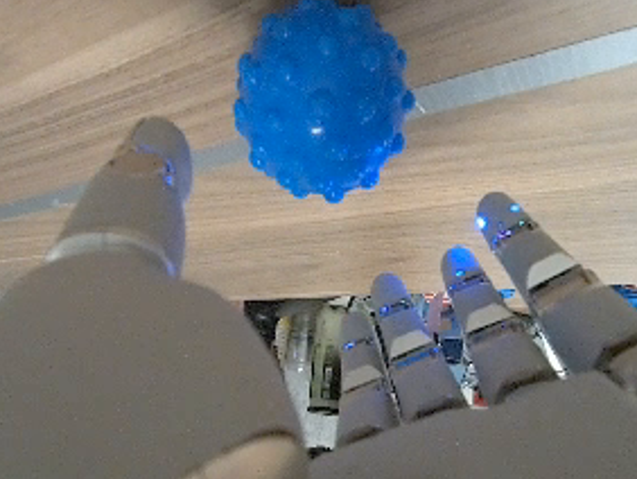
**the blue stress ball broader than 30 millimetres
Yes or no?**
Yes

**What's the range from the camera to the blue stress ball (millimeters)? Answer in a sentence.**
From where the picture was taken, the blue stress ball is about 162 millimetres away.

